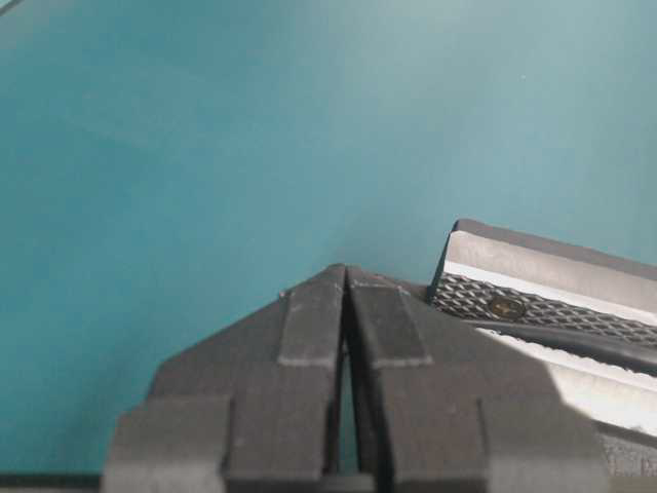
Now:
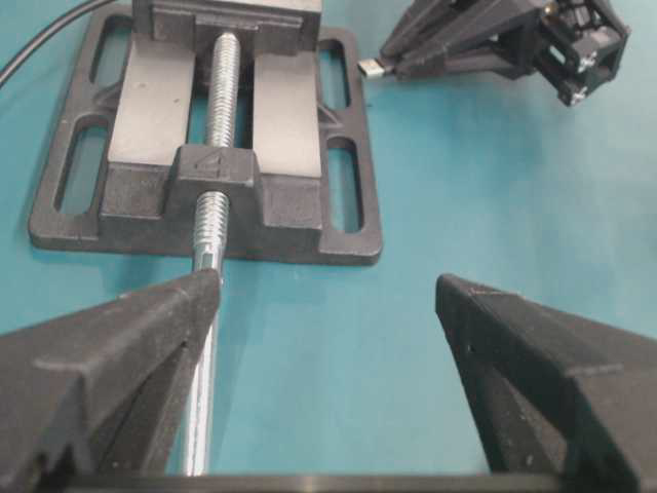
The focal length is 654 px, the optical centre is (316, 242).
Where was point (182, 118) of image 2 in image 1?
out of view
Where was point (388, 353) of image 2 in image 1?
out of view
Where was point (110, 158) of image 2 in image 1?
out of view
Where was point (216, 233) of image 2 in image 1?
out of view
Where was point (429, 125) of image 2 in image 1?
out of view
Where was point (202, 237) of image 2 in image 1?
out of view
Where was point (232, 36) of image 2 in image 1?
out of view
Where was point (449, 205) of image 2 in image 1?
out of view
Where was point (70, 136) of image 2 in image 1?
out of view
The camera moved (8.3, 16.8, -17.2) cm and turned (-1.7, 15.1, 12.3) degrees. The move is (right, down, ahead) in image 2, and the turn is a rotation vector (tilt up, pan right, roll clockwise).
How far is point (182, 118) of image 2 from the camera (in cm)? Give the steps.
Match in image 1: out of view, so can't triangulate
Depth: about 33.6 cm
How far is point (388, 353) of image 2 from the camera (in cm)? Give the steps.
Match in image 1: out of view, so can't triangulate
Depth: about 30.6 cm
